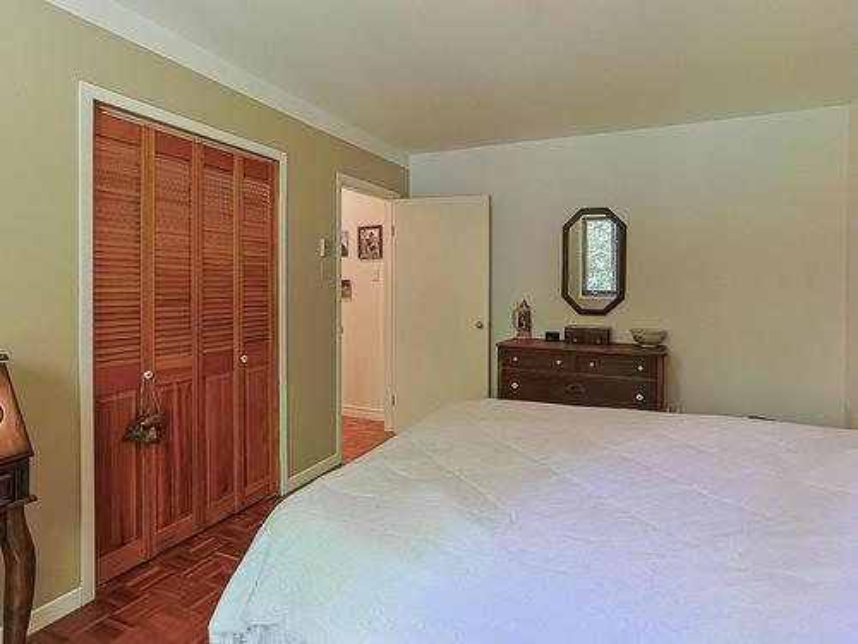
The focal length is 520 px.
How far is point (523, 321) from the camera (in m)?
3.99
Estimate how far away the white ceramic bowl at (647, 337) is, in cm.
353.1
